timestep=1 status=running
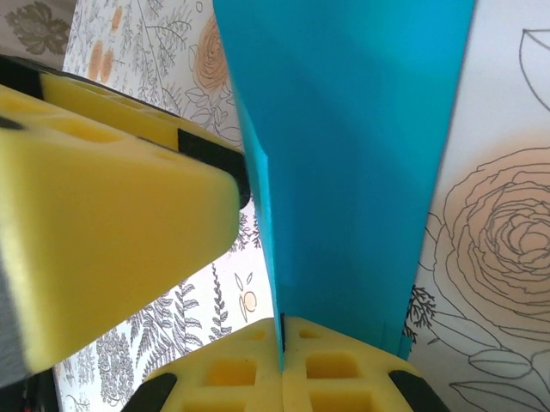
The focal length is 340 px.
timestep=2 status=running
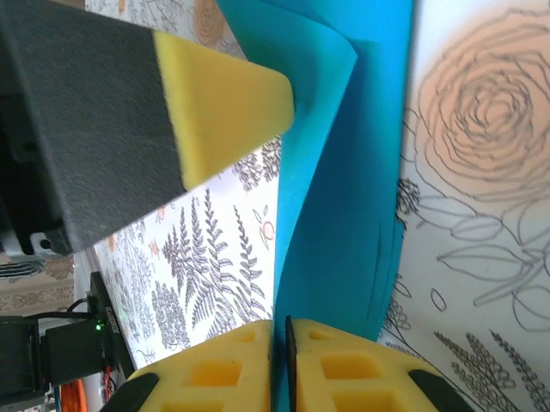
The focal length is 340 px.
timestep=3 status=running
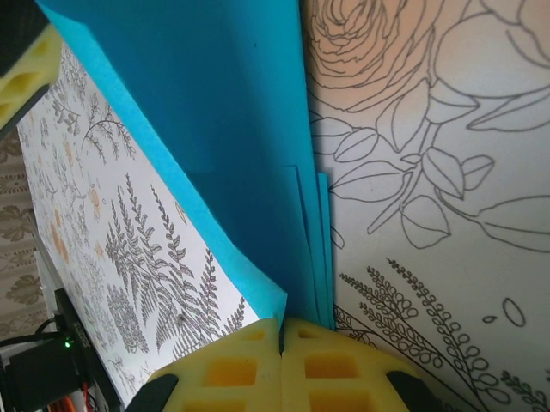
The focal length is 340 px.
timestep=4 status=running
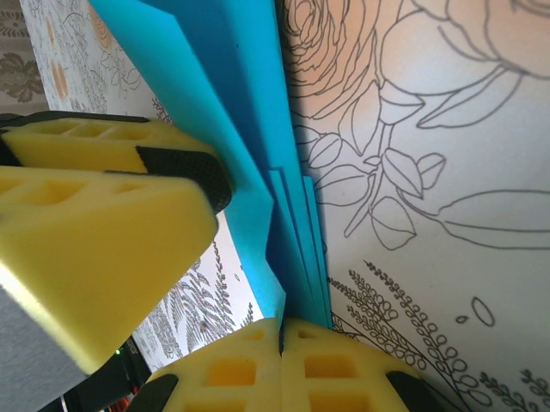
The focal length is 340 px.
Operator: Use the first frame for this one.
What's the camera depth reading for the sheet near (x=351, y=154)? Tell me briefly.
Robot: Looks like 95 mm.
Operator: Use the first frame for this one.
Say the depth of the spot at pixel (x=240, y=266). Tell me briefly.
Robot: Maybe 132 mm.
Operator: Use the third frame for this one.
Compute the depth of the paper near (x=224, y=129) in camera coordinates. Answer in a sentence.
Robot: The paper near (x=224, y=129) sits about 75 mm away.
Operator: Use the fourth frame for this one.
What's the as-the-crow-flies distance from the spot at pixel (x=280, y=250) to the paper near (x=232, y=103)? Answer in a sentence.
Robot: My estimate is 36 mm.
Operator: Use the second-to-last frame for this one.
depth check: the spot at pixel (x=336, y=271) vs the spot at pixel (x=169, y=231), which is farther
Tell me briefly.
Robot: The spot at pixel (x=169, y=231), by depth.
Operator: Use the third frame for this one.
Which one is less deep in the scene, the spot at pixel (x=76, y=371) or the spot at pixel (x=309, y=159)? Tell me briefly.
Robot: Closer: the spot at pixel (x=309, y=159)
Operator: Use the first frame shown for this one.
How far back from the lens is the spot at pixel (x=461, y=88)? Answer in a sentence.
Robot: That's 79 mm.
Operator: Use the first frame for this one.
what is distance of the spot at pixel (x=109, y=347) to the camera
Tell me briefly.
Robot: About 224 mm from the camera.
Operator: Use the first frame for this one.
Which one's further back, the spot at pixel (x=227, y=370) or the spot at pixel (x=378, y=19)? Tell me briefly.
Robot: The spot at pixel (x=378, y=19), by depth.
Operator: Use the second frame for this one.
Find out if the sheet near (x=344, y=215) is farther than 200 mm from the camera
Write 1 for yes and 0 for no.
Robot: 0
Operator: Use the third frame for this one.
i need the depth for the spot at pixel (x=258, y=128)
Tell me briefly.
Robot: 74 mm or so.
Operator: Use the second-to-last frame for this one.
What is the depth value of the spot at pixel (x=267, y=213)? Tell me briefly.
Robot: About 78 mm from the camera.
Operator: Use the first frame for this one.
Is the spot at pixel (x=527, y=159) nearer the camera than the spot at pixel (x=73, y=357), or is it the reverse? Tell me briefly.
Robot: The spot at pixel (x=527, y=159), it seems.
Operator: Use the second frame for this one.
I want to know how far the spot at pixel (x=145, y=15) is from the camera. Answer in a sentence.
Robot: It's 242 mm away.
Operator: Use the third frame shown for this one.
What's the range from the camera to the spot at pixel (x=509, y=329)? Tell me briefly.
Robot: About 53 mm.
